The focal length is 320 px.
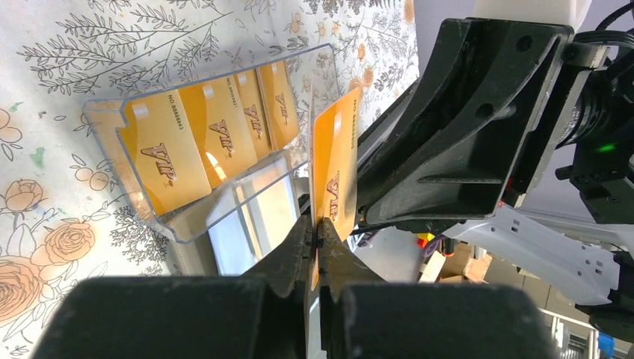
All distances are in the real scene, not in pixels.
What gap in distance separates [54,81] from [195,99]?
8.4 cm

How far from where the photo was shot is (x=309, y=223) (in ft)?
0.437

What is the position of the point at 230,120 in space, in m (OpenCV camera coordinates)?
(-0.074, -0.053, 0.272)

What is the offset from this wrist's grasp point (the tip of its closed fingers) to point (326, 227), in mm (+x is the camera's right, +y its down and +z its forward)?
(5, -1, -24)

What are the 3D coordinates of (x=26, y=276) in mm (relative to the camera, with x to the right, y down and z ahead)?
(-177, 57, 193)

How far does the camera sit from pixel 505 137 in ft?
0.546

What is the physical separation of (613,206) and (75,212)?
37.3 centimetres

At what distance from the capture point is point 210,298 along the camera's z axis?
33mm

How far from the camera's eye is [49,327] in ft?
0.103

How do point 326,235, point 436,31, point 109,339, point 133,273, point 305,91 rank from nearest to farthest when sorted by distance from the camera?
point 109,339
point 326,235
point 133,273
point 305,91
point 436,31

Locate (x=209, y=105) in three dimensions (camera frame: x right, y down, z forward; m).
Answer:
(-0.086, -0.061, 0.254)

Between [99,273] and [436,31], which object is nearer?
[99,273]

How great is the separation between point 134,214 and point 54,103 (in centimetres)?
8.8

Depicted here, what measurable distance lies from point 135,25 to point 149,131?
74 mm

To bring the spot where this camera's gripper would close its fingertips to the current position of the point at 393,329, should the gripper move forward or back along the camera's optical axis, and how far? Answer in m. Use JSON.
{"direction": "back", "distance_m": 0.119}

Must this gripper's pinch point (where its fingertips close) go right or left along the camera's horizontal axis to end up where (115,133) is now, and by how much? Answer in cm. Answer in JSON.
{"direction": "left", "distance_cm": 11.4}

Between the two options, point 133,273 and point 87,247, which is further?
point 133,273

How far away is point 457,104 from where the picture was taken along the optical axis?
0.184 m

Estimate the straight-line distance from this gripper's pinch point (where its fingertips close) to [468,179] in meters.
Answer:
0.089

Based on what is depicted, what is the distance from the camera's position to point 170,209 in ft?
0.794

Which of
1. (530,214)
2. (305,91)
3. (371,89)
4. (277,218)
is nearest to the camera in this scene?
(277,218)

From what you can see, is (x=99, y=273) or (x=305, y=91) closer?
(x=99, y=273)

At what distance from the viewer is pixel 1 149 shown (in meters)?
0.176

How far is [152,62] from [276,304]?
0.244m

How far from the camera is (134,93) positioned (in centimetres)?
22.5

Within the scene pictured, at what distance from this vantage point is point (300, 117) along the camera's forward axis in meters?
0.370

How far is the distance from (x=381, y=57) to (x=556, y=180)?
429 millimetres
